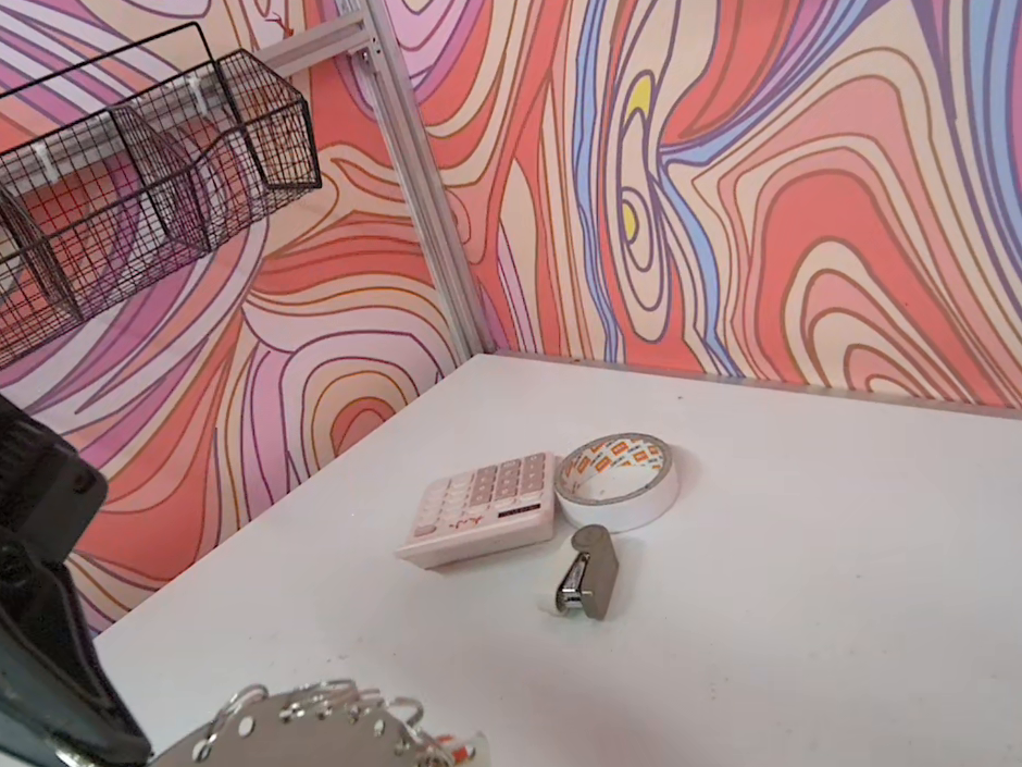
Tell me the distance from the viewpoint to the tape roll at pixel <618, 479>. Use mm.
Around 553 mm.
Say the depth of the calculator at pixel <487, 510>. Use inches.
Around 22.6 in.
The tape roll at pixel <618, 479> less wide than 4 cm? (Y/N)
N.
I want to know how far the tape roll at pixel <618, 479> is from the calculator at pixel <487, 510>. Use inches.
Around 4.0 in.
